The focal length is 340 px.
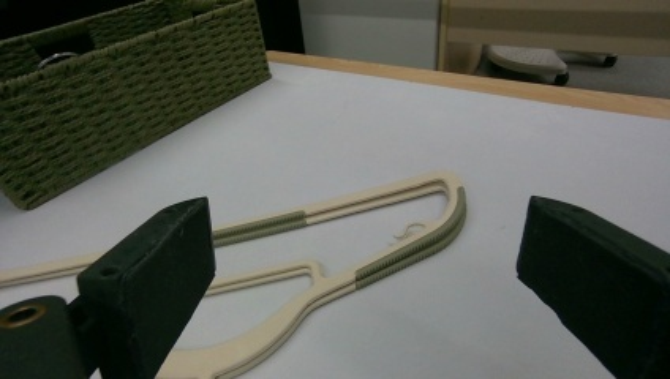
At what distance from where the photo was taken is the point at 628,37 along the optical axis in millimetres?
1093

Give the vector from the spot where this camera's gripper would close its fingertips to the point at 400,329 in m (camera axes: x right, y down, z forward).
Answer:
(0.032, 0.080, 0.098)

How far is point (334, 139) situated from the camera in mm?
393

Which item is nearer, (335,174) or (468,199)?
(468,199)

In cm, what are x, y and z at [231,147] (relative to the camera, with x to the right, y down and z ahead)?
(-12.2, -4.9, 40.8)

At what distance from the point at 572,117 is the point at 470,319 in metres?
0.28

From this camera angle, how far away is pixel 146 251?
0.07 metres

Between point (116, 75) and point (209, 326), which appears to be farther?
point (116, 75)

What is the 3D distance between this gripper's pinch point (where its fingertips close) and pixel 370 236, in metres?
0.16

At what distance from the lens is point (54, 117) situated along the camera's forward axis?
1.159ft

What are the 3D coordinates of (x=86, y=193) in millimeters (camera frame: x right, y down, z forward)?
(-272, 5, 373)

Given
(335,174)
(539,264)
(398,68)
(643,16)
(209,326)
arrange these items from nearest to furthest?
(539,264)
(209,326)
(335,174)
(398,68)
(643,16)

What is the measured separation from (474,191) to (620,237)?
0.761ft

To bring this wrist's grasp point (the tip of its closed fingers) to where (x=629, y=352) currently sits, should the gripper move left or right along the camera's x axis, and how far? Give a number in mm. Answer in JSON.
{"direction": "right", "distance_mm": 48}

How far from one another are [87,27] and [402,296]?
647 mm

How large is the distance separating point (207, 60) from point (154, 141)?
0.13m

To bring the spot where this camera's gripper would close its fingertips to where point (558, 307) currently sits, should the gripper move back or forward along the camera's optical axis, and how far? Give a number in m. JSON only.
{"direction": "back", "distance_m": 0.030}

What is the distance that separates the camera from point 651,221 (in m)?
0.25

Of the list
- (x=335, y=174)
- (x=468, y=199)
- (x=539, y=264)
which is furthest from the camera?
(x=335, y=174)

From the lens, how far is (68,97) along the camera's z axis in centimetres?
35.7

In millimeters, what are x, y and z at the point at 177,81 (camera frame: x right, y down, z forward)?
(-203, -140, 443)

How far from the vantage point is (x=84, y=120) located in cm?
37.3

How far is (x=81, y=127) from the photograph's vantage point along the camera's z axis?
37.3 cm

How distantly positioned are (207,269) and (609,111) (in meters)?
0.48

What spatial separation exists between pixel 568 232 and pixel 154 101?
0.46 metres

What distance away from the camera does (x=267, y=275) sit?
25.2 cm
